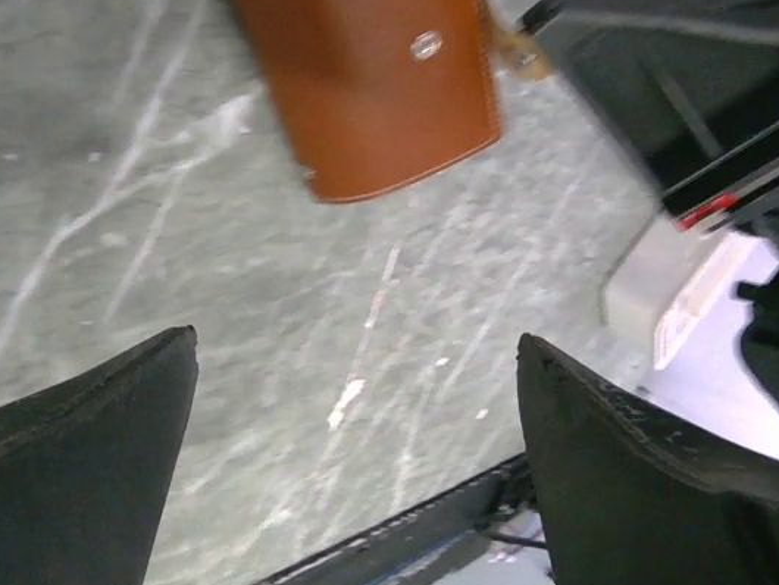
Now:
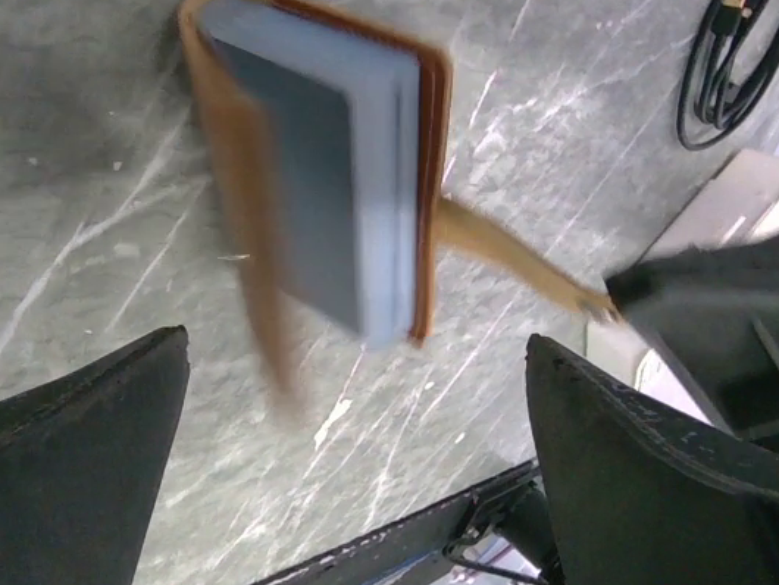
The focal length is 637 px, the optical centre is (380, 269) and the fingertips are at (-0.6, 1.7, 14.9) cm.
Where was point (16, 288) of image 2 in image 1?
[10, 283]
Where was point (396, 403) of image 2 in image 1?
[409, 381]
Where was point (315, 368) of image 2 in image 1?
[321, 349]
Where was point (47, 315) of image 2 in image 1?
[43, 308]
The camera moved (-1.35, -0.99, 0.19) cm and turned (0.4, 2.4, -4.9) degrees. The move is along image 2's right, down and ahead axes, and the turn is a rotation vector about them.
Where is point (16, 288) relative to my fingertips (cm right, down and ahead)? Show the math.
Match in image 1: (10, 283)
Lens distortion: small
Without the rotation = (10, 283) rotated by (-0.4, -2.4, 4.9) degrees = (-27, 254)
Disparity in x = -27 - 16 = -43 px
Pixels from centre = -27 - 380 = -407 px
Depth = (focal length * move right - pixels from centre * move ahead) / disparity = (637 * (-1.35) - (-407) * 0.19) / (-43) = (-859.95 - (-77.33)) / (-43) = -782.62 / (-43) = 18.2 cm
Right of the camera = (x - centre x) * depth / focal length = (16 - 380) * 18.2 / 637 = -10.4 cm
Down from the camera = (y - centre y) * depth / focal length = (288 - 269) * 18.2 / 637 = 0.5 cm
From the fingertips = (right, down, depth) - fingertips = (-10.4, 0.5, 18.2) - (-0.6, 1.7, 14.9) = (-9.8, -1.2, 3.3) cm
Between the fingers? no
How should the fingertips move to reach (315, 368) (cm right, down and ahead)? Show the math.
Match in image 1: (321, 349)
Lens distortion: small
Without the rotation = (321, 349) rotated by (-0.4, -2.4, 4.9) degrees = (287, 347)
Disparity in x = 287 - 315 = -28 px
Pixels from centre = 287 - 380 = -93 px
Depth = (focal length * move right - pixels from centre * move ahead) / disparity = (637 * (-1.35) - (-93) * 0.19) / (-28) = (-859.95 - (-17.67)) / (-28) = -842.28 / (-28) = 30.1 cm
Right of the camera = (x - centre x) * depth / focal length = (315 - 380) * 30.1 / 637 = -3.1 cm
Down from the camera = (y - centre y) * depth / focal length = (368 - 269) * 30.1 / 637 = 4.7 cm
From the fingertips = (right, down, depth) - fingertips = (-3.1, 4.7, 30.1) - (-0.6, 1.7, 14.9) = (-2.5, 3.0, 15.2) cm
Between the fingers? no
